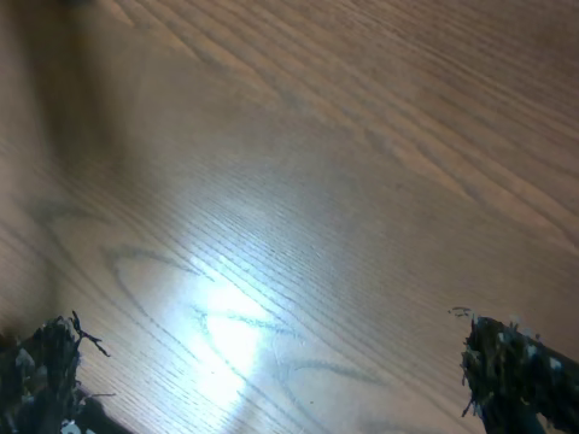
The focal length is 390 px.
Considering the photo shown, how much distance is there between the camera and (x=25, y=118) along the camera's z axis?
389mm

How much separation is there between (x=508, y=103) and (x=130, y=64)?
334 mm

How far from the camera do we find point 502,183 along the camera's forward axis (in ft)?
1.08

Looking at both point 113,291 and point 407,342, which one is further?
point 113,291

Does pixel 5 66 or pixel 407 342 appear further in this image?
pixel 5 66

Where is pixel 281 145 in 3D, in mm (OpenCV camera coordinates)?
(-8, -64, 353)

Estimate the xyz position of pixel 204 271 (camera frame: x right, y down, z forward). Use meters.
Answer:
(-0.083, 0.054, 0.378)

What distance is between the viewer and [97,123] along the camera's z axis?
0.38m

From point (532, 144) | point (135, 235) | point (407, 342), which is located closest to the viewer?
point (532, 144)

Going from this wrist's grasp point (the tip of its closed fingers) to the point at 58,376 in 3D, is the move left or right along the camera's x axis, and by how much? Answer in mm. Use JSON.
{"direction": "left", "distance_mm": 45}

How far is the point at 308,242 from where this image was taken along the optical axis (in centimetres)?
35.9

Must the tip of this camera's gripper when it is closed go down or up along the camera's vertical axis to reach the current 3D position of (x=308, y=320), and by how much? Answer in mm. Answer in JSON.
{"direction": "down", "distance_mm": 62}

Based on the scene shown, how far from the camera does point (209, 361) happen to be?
1.274 ft

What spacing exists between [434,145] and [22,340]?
0.48 m

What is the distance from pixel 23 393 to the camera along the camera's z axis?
0.07 meters

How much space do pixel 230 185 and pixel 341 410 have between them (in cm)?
23.7

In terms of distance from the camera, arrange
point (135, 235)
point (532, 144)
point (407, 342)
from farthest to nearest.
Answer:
point (135, 235)
point (407, 342)
point (532, 144)

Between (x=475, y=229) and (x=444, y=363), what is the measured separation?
0.12 m

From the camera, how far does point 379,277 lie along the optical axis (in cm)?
35.3

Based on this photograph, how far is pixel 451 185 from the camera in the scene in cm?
33.6

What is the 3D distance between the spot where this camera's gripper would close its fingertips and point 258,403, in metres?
0.33

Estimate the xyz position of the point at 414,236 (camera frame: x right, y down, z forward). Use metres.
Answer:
(0.106, 0.017, 0.345)

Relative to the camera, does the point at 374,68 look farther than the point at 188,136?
No

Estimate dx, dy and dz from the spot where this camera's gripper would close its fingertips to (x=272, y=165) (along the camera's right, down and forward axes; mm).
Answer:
(-9, -81, 261)

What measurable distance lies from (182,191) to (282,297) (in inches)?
5.48

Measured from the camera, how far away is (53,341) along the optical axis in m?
0.08

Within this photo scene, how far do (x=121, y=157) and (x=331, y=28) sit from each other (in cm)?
23.0
